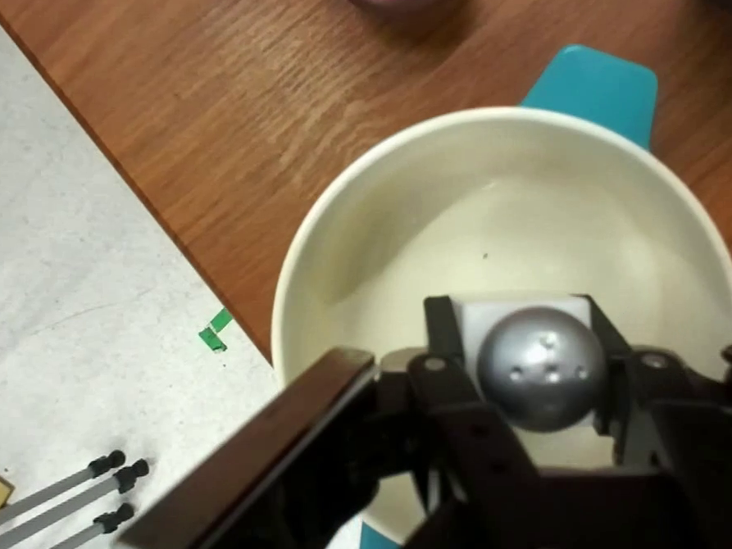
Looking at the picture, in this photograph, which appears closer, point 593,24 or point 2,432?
point 593,24

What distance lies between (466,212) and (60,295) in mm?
1008

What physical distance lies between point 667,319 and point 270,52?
0.539ft

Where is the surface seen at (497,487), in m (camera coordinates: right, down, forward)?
(0.018, 0.030, 0.082)

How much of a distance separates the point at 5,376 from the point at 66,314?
0.160 m

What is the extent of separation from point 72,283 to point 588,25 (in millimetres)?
1018

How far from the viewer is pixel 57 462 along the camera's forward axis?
1076 millimetres

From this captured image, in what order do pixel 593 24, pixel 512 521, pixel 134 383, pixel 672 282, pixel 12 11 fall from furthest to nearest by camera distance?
pixel 134 383 > pixel 12 11 > pixel 593 24 > pixel 672 282 > pixel 512 521

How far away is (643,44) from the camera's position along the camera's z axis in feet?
0.651

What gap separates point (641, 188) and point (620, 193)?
0.037 ft

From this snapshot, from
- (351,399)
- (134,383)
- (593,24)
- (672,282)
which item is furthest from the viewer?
(134,383)

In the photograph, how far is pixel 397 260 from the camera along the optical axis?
21.2 centimetres

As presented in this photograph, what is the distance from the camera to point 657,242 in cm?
17.0

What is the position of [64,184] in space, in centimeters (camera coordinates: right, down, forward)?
(-49.4, -14.8, 103.1)

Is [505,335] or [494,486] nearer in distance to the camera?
[494,486]

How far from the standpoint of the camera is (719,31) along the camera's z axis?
0.635 ft

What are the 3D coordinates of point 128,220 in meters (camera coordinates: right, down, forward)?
(-0.387, -0.088, 1.018)

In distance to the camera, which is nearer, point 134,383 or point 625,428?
point 625,428

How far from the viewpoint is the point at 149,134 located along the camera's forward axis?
233 mm

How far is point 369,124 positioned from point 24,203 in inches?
39.60

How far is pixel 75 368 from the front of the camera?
1056 mm

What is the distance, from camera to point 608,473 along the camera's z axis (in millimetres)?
95

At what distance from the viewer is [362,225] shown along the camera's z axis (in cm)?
19.2
